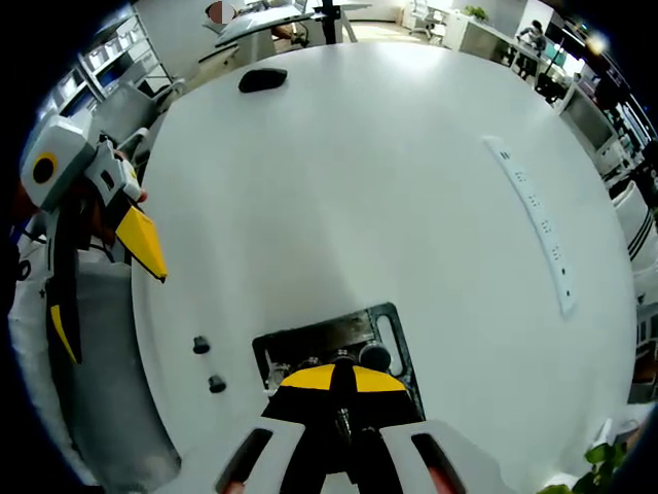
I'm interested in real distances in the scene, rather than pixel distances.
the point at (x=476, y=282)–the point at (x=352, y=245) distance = 13.8 centimetres
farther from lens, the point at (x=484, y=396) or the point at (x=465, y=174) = The point at (x=465, y=174)
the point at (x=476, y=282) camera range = 19.8 centimetres
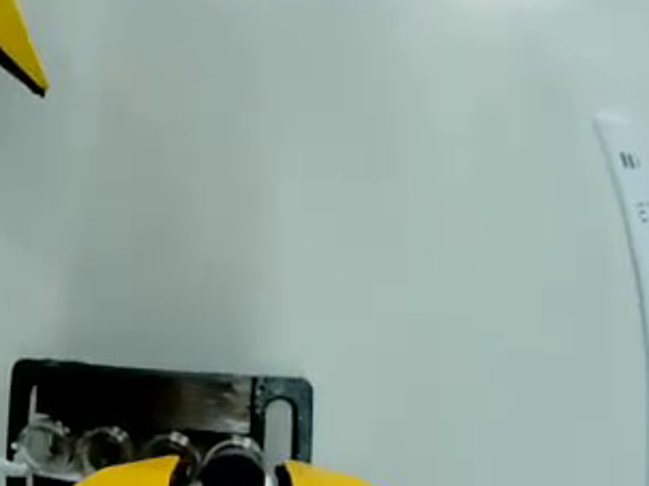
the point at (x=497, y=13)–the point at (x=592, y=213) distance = 17.4 centimetres
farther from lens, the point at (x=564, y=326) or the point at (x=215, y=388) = The point at (x=564, y=326)
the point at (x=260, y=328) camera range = 20.3 centimetres
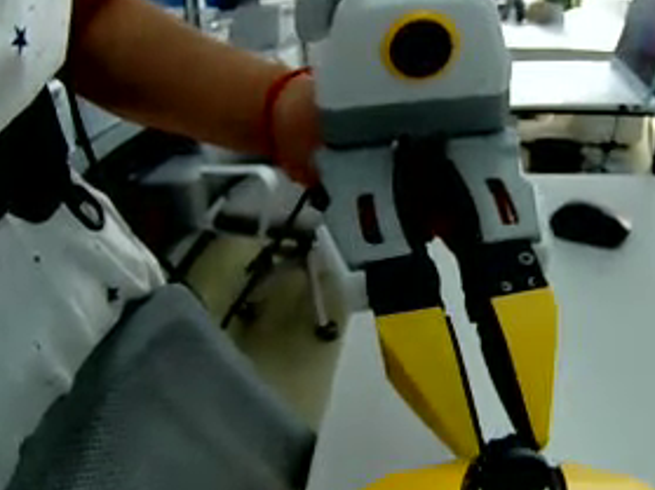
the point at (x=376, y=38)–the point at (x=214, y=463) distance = 28.5 centimetres
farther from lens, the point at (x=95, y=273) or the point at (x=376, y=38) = The point at (x=95, y=273)
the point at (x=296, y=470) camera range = 36.0 centimetres
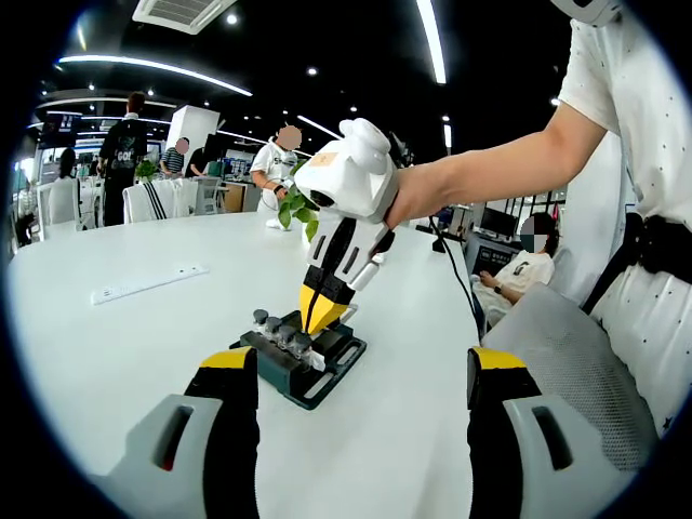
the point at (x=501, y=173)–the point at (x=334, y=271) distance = 20.7 centimetres
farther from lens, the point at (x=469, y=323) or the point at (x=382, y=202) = The point at (x=469, y=323)
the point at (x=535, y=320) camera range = 28.0 centimetres
